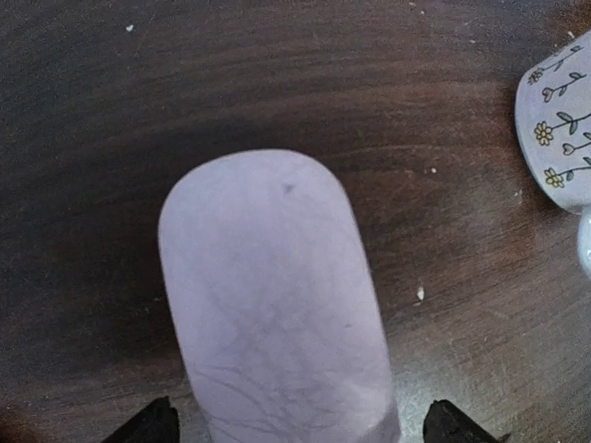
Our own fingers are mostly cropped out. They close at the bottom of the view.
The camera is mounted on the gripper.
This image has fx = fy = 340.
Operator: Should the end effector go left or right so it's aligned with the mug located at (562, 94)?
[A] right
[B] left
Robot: [A]
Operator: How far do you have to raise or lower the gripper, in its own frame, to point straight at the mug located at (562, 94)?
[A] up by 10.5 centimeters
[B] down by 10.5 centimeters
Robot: [A]
